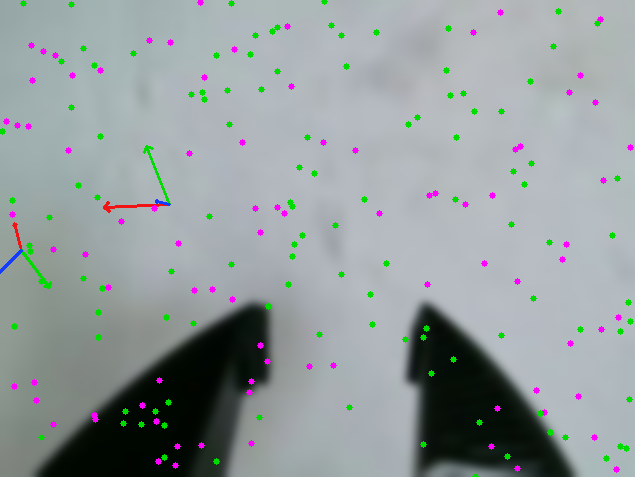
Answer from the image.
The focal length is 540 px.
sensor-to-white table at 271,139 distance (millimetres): 209
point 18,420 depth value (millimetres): 188
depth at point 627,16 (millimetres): 202
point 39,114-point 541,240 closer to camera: point 541,240
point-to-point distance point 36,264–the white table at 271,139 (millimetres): 105
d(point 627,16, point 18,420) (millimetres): 264
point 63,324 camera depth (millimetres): 197
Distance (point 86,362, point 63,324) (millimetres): 18
